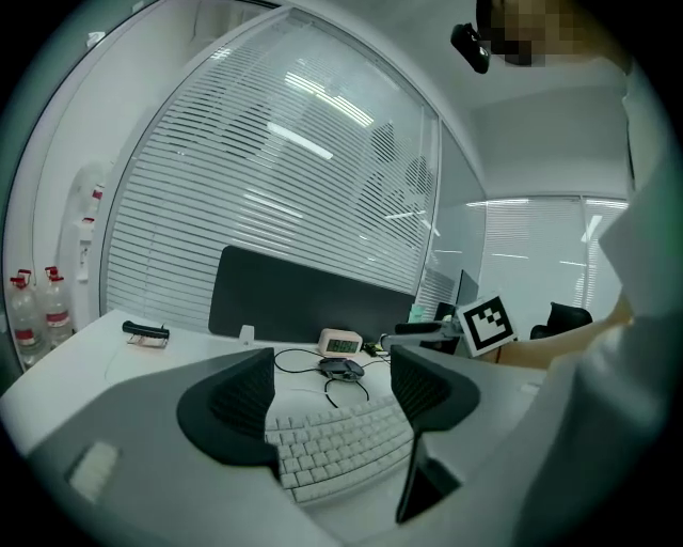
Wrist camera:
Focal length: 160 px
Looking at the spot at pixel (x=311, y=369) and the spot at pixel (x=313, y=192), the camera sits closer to the spot at pixel (x=311, y=369).
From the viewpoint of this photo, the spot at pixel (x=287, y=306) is 43.9 centimetres away.
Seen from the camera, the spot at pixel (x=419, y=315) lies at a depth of 80.2 centimetres.
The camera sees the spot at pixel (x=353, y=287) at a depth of 54.5 centimetres.
